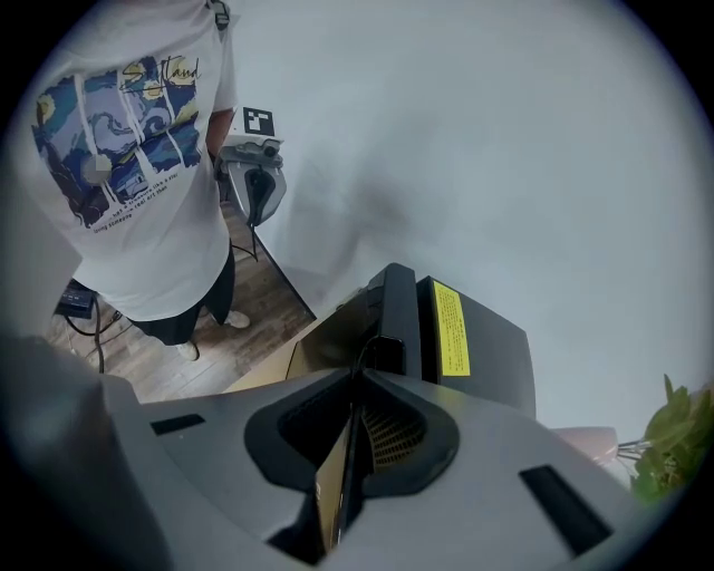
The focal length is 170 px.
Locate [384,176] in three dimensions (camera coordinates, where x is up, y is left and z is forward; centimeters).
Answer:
(32.1, -7.7, 44.4)

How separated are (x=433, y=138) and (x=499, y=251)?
32.2 cm

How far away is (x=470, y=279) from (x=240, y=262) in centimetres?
149.4

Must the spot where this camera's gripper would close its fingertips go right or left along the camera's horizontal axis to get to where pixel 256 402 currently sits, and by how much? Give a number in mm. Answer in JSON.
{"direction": "left", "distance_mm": 35}

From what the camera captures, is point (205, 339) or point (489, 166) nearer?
point (489, 166)

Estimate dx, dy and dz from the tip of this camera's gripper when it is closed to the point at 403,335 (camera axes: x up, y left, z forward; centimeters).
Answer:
(1.9, -3.8, 0.3)

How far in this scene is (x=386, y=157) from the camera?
40.9 cm

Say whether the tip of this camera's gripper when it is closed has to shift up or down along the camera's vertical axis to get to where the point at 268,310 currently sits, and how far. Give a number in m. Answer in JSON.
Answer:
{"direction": "down", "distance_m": 0.133}

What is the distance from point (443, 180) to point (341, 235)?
1.400 ft

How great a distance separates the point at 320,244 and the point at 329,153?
1.311ft

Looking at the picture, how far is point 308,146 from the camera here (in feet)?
1.78

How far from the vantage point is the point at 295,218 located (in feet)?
2.68

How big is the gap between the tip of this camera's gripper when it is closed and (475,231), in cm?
43.8

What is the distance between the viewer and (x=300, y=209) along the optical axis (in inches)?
29.64

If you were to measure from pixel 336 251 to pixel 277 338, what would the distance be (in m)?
0.80

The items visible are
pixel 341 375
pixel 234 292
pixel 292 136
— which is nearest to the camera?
pixel 341 375

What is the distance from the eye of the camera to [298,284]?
117.4 cm

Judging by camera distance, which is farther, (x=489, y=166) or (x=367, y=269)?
(x=367, y=269)

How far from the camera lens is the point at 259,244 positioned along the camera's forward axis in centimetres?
132.3

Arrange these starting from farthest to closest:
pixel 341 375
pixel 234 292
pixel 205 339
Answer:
pixel 234 292 → pixel 205 339 → pixel 341 375

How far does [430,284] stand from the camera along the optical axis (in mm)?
137

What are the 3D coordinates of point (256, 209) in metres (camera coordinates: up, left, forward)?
(0.104, 0.139, 0.198)

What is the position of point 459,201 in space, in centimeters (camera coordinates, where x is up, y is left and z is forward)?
(20.8, -24.9, 35.5)

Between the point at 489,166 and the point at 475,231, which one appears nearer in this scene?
the point at 489,166

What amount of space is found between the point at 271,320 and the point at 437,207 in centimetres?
120.6

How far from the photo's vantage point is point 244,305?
3.574ft

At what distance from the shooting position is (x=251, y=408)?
0.164ft
